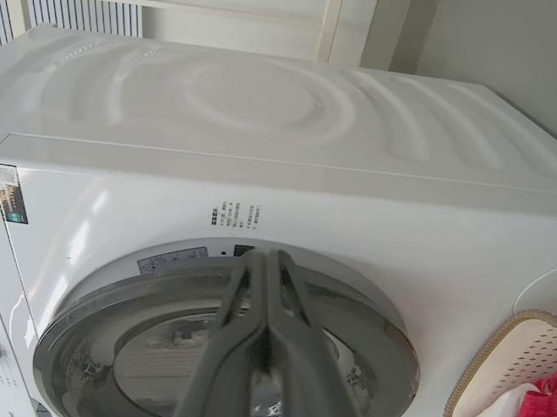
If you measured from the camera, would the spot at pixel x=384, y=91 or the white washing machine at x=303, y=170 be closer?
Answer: the white washing machine at x=303, y=170
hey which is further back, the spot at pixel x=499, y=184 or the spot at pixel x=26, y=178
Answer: the spot at pixel x=499, y=184
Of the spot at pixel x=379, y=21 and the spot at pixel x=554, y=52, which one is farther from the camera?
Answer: the spot at pixel x=379, y=21
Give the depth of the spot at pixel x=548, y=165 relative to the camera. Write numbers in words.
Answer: fifty-eight centimetres
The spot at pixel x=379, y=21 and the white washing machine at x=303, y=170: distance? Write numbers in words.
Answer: one hundred nine centimetres
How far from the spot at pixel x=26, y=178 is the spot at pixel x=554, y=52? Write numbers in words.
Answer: eighty-five centimetres
